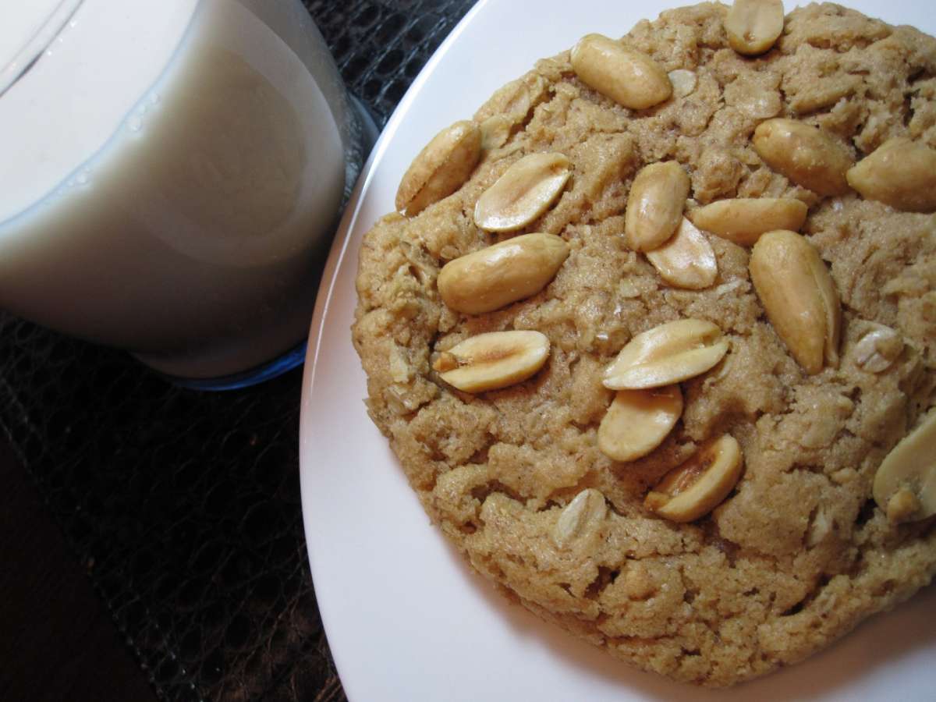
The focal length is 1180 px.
| camera depth of the split peanut half at <799, 296> | 13.1 centimeters |
| object width the split peanut half at <799, 296> | 0.8 centimeters |
| the split peanut half at <799, 296> len | 1.6 centimeters |
